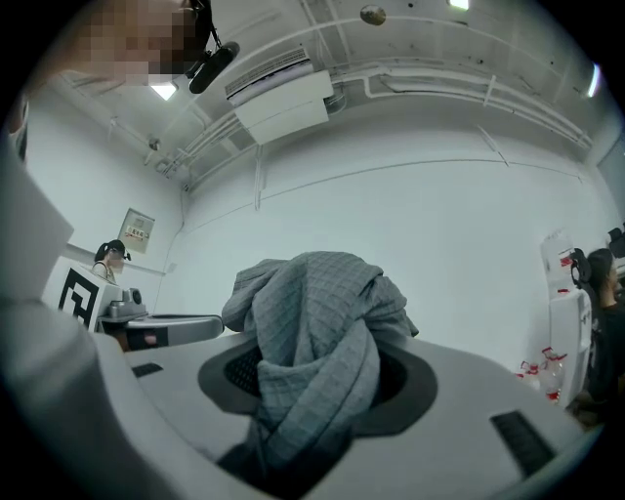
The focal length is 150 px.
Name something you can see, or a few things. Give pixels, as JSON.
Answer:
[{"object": "dark grey-green cloth", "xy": [312, 312]}]

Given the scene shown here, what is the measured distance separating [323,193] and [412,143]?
3.452 ft

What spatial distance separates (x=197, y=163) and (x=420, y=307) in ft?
10.847

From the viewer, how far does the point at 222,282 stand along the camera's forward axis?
1.313m

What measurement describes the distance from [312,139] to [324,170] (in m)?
0.660

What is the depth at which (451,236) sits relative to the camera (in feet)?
2.552

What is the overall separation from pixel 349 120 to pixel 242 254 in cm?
203.1

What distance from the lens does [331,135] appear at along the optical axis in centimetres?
147.5

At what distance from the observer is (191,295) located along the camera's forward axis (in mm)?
1447

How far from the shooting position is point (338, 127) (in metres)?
1.491

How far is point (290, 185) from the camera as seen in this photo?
4.551ft

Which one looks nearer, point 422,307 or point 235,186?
point 422,307

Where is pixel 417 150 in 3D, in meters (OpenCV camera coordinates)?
(0.960, -0.934, 1.047)

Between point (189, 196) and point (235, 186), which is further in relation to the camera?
point (189, 196)

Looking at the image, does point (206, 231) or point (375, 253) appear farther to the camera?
point (206, 231)

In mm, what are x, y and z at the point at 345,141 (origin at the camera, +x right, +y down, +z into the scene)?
(337, -1195, 1366)

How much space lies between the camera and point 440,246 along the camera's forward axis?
791 millimetres

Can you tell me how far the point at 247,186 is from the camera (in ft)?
5.412
